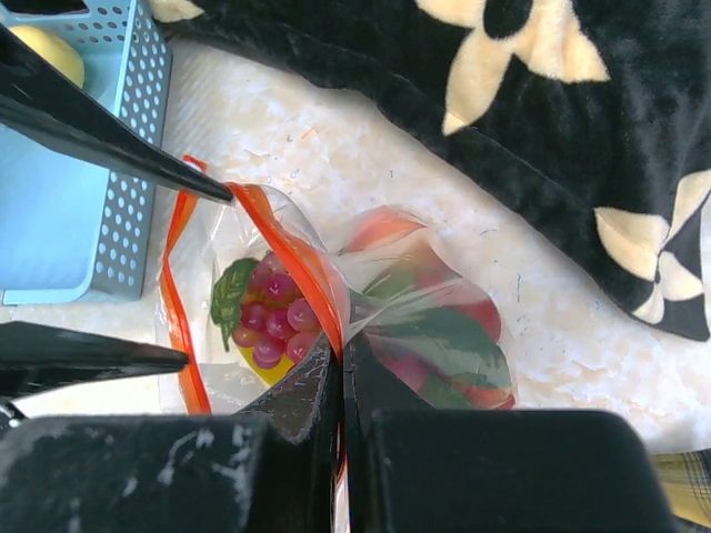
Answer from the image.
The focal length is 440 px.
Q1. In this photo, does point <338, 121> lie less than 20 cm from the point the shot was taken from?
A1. no

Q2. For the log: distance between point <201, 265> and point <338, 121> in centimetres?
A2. approx. 18.9 cm

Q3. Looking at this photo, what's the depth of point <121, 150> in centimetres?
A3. approx. 13.1 cm

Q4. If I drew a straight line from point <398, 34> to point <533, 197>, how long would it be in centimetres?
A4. approx. 15.4 cm

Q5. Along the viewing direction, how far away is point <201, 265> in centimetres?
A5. approx. 39.3 cm

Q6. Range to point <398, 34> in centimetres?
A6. approx. 30.9 cm

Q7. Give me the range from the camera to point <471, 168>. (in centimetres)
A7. approx. 34.1 cm

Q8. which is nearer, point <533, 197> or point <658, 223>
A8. point <658, 223>

